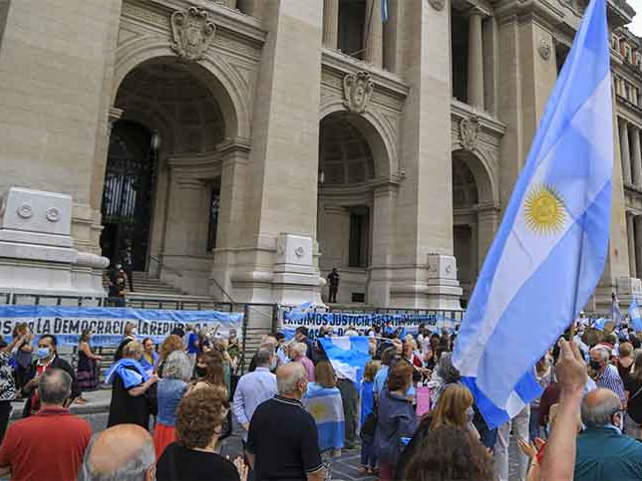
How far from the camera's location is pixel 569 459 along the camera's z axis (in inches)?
84.7

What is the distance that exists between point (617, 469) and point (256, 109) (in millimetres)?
18019

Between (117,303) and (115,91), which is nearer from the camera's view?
(117,303)

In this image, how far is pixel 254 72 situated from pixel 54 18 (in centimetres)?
712

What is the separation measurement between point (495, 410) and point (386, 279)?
1929cm

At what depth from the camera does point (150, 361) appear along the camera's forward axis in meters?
7.88

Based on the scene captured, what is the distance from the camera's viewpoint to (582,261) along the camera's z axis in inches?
131

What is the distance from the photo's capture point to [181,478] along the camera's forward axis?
296cm

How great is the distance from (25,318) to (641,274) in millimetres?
45939

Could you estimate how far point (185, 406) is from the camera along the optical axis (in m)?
3.25

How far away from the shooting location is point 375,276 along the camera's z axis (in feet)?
75.8

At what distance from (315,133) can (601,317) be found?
1638 cm

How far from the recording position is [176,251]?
2200 cm

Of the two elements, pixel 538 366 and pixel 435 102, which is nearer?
pixel 538 366

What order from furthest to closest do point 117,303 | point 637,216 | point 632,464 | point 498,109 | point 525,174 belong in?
point 637,216 → point 498,109 → point 117,303 → point 525,174 → point 632,464

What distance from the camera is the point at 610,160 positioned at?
11.3 feet

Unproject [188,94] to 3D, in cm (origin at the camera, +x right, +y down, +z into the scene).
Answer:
(-536, -597, 2143)

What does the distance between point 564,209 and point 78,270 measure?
43.2 ft

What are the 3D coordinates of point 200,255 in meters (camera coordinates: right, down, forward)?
(-5.05, 0.63, 22.18)

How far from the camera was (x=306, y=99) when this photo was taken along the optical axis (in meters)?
19.5

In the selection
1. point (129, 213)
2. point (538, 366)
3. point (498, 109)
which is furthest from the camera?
point (498, 109)

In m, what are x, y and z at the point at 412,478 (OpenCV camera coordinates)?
(0.35, 0.90, 1.95)

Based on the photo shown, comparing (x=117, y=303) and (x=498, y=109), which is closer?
(x=117, y=303)
